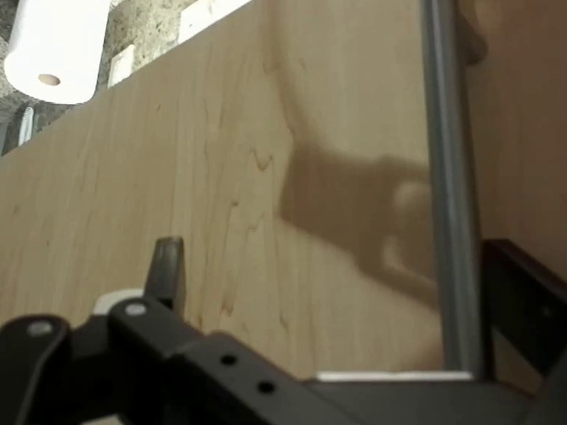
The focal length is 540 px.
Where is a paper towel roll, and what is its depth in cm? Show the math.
Location: (57, 37)
Opposite edges: (18, 9), (106, 24)
Size in pixels = √((106 - 18)² + (24 - 9)²) = 89 px
True size ≈ 15.3 cm
Distance from the camera = focal length × true size / size in pixels = 540 × 15.3 / 89 = 92.8 cm
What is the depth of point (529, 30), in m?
0.181
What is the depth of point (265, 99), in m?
0.265
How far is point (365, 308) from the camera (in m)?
0.191
